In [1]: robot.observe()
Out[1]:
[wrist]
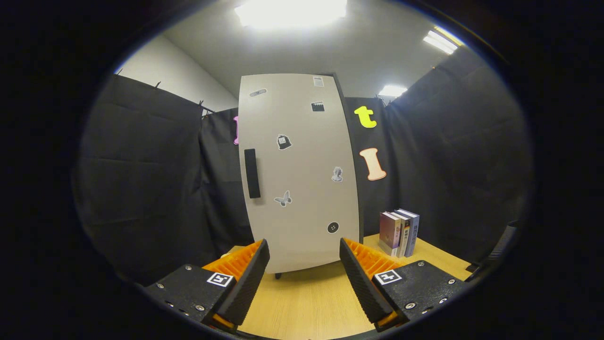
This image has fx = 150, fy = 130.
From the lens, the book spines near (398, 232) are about 53 centimeters away.
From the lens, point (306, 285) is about 43 centimeters away.
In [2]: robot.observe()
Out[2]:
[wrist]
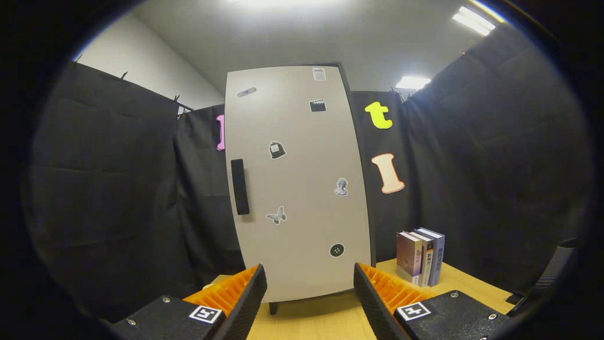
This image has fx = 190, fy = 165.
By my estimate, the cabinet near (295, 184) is 37 centimeters from the camera.
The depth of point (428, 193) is 107 centimeters.
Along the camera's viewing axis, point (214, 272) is 90 centimeters out.
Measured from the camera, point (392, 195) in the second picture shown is 117 centimeters away.
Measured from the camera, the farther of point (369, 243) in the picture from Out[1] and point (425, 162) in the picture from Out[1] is point (425, 162) in the picture from Out[1].
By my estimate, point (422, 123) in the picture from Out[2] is 117 centimeters from the camera.
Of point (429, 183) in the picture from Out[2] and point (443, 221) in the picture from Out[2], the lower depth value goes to point (443, 221) in the picture from Out[2].
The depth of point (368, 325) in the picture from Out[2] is 33 centimeters.
